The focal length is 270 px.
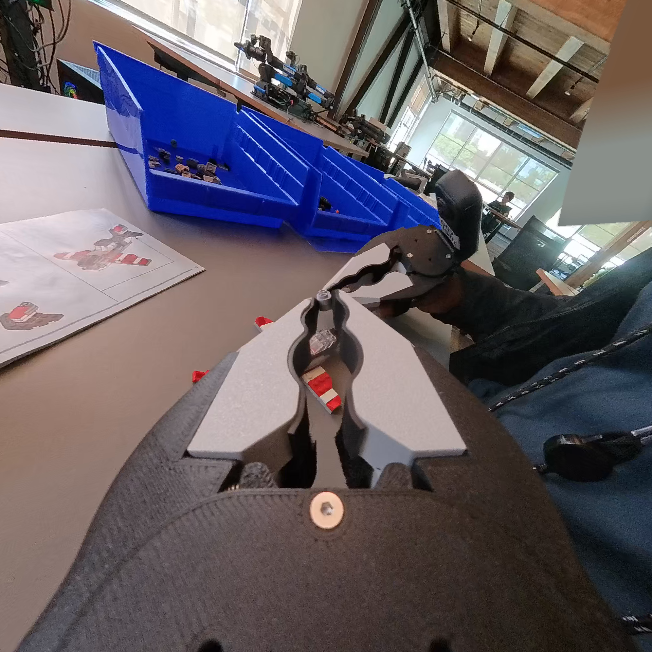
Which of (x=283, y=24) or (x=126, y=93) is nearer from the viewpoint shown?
(x=126, y=93)

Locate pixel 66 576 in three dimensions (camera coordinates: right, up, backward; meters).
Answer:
(-0.102, -0.099, -0.108)

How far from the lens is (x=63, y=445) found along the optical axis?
142 millimetres

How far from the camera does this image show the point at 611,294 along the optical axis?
0.264 metres

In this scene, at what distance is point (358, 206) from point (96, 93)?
5.798 ft

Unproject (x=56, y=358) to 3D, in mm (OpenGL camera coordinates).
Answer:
(-168, -20, -171)

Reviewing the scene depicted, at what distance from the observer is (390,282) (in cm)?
30.6

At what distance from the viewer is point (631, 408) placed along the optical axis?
0.614ft

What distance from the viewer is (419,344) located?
1.228 ft

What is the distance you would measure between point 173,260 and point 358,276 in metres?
0.199

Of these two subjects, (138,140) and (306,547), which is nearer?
(306,547)

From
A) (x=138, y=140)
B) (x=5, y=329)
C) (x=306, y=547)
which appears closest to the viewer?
(x=306, y=547)

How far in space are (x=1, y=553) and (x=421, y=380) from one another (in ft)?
0.588

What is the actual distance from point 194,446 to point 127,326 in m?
0.188

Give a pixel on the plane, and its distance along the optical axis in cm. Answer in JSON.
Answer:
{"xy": [321, 386], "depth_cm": 23.8}

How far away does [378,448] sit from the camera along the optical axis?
0.222 feet

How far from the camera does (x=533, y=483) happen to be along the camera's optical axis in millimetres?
58

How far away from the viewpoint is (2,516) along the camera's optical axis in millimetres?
117
